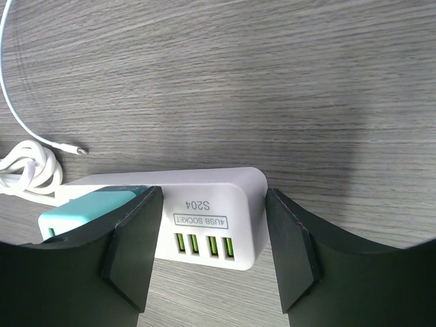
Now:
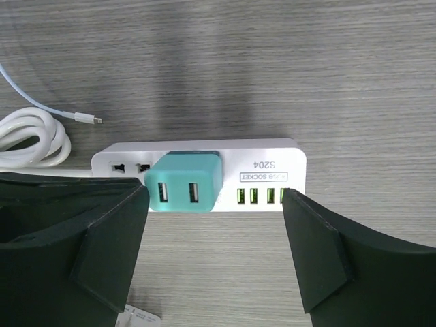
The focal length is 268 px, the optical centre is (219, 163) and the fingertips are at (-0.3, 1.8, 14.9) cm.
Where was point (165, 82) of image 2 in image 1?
[134, 114]
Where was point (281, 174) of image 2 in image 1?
[218, 218]
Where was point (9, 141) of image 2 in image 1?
[13, 168]
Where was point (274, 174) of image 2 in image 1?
[210, 218]
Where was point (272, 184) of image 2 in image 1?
[211, 232]
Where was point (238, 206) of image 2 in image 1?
[180, 256]
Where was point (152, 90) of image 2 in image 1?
[124, 123]
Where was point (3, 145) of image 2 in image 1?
[10, 171]
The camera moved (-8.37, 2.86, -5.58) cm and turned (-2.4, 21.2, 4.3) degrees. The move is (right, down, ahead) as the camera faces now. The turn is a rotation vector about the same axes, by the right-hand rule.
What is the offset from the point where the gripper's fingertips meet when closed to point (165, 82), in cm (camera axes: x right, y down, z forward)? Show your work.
Match in image 1: (134, 114)
Lens distortion: small
Without the rotation = (134, 114) rotated by (2.4, -21.2, -4.3) degrees = (-3, 102)
Shift in x = -3 - 165 = -168 px
Pixels from centre = -3 - 219 = -222 px
Depth = (focal length · move right - pixels from centre · move ahead) / shift = (268 · (-8.37) - (-222) · (-5.58)) / (-168) = (-2243.16 - 1238.76) / (-168) = -3481.92 / (-168) = 20.7 cm
Right of the camera = (x - centre x) · depth / focal length = (165 - 219) · 20.7 / 268 = -4.2 cm
Down from the camera = (y - centre y) · depth / focal length = (82 - 163) · 20.7 / 268 = -6.3 cm
From the fingertips = (right, down, depth) - fingertips = (-4.2, -6.3, 20.7) - (-0.3, 1.8, 14.9) = (-3.9, -8.1, 5.8) cm
Would the fingertips close on that exact spot? no
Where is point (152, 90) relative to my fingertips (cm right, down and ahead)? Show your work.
Match in image 1: (124, 123)
Lens distortion: small
Without the rotation = (124, 123) rotated by (2.4, -21.2, -4.3) degrees = (-17, 113)
Shift in x = -17 - 152 = -169 px
Pixels from centre = -17 - 219 = -236 px
Depth = (focal length · move right - pixels from centre · move ahead) / shift = (268 · (-8.37) - (-236) · (-5.58)) / (-169) = (-2243.16 - 1316.88) / (-169) = -3560.04 / (-169) = 21.1 cm
Right of the camera = (x - centre x) · depth / focal length = (152 - 219) · 21.1 / 268 = -5.3 cm
Down from the camera = (y - centre y) · depth / focal length = (90 - 163) · 21.1 / 268 = -5.7 cm
From the fingertips = (right, down, depth) - fingertips = (-5.3, -5.7, 21.1) - (-0.3, 1.8, 14.9) = (-5.0, -7.5, 6.2) cm
Would the fingertips close on that exact spot? no
